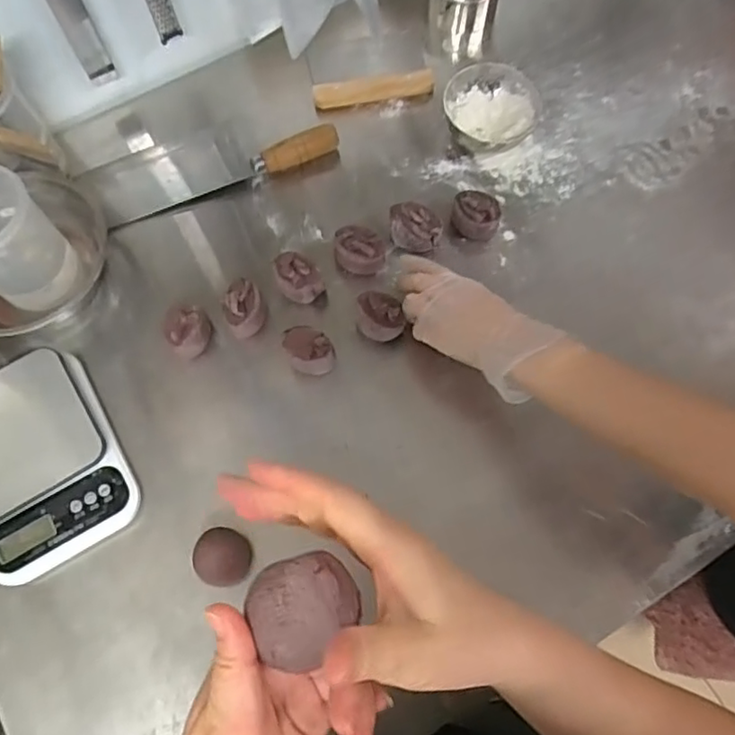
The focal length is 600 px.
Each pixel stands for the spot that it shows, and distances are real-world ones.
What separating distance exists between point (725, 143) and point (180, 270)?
0.74 m

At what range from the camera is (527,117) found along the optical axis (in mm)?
684

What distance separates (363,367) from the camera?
0.64 metres

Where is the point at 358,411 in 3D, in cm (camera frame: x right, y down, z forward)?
(-1.0, 4.5, 62.3)

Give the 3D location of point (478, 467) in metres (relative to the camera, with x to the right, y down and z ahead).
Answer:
(0.116, 0.104, 0.624)

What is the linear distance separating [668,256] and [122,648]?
26.89 inches

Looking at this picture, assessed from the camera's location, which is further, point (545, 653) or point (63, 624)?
point (63, 624)

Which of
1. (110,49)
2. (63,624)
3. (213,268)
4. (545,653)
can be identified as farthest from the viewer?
(213,268)

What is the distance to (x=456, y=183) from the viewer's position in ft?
2.32

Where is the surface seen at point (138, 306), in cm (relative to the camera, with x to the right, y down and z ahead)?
(-27.3, -7.2, 71.7)

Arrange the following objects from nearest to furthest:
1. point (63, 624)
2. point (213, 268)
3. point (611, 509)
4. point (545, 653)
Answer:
point (545, 653)
point (63, 624)
point (611, 509)
point (213, 268)

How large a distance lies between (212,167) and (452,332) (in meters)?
0.50

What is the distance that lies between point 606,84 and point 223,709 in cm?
78.6

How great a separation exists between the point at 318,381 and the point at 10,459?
411 mm

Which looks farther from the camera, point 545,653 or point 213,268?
point 213,268

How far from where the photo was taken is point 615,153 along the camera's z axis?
2.334ft

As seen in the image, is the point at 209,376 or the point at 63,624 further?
the point at 209,376

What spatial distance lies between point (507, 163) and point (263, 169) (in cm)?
28.6

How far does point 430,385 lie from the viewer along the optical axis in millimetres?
635

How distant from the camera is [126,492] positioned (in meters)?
0.58

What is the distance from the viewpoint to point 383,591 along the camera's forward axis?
0.861 ft

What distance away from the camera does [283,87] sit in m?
0.80

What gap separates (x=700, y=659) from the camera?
89.1cm
